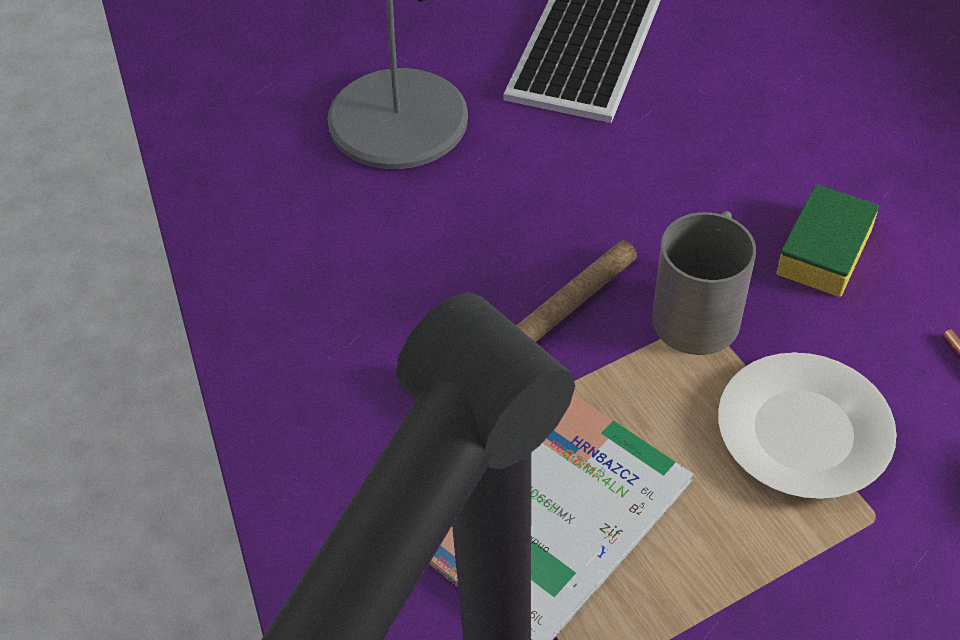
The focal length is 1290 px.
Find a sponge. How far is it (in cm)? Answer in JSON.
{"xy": [827, 240], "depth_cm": 130.9}
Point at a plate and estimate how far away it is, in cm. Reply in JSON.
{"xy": [807, 425], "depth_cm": 121.0}
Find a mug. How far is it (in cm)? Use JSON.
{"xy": [698, 302], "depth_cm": 120.7}
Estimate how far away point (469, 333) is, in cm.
54.0
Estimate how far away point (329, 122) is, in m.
1.470
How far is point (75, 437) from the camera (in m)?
2.235
